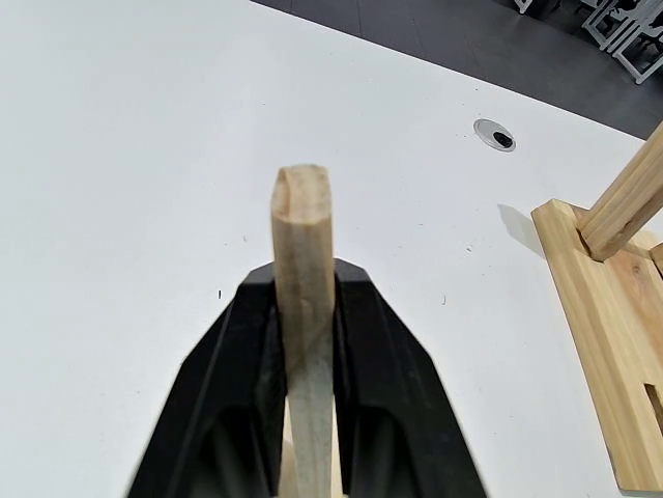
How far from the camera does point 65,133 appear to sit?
23.4 cm

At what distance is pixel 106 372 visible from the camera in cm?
16.2

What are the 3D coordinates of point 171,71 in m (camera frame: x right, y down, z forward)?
(-0.154, -0.185, 0.304)

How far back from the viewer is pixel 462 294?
25.9cm

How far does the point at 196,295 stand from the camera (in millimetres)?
198

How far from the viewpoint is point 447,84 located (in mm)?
460

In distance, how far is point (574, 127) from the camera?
0.52 meters

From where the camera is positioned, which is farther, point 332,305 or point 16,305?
point 16,305

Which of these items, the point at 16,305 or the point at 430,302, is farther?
the point at 430,302

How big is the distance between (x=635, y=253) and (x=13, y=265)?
0.52m

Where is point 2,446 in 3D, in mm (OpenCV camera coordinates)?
(-146, 82, 135)

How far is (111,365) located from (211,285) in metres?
0.07

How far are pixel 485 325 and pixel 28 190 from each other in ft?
1.10

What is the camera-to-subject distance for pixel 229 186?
25.1 cm

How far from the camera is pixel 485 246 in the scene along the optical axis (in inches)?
11.81

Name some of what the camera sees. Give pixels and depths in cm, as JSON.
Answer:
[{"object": "bar", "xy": [306, 310], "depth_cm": 7.0}]

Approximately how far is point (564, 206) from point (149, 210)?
1.278 ft

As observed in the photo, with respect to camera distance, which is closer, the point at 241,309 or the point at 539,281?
the point at 241,309
